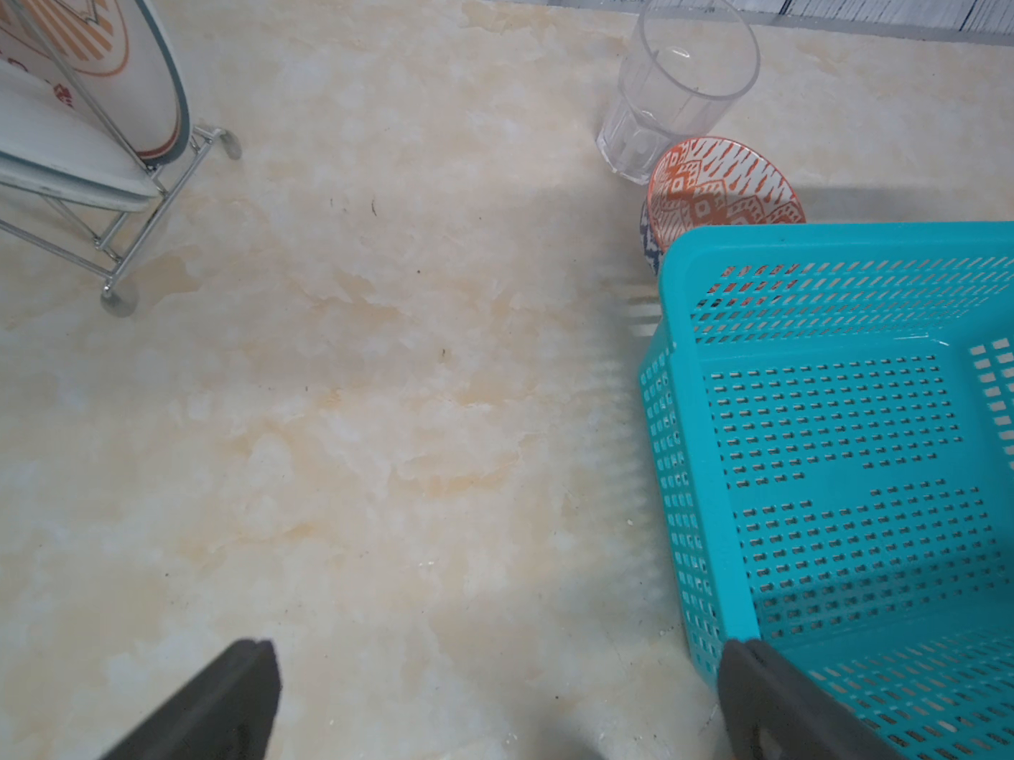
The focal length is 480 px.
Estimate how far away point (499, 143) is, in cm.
35.8
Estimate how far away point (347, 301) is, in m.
0.31
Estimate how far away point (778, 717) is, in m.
0.07
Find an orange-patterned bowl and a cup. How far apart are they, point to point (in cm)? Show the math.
Orange-patterned bowl: pixel (714, 182), depth ≈ 33.6 cm
Cup: pixel (690, 36), depth ≈ 32.1 cm
Offset in the image plane ≈ 8.9 cm
Depth offset = 33.6 − 32.1 = 1.5 cm
Total distance = √(offset in the image plane² + depth offset²) = √(8.9² + 1.5²) = 9.0 cm
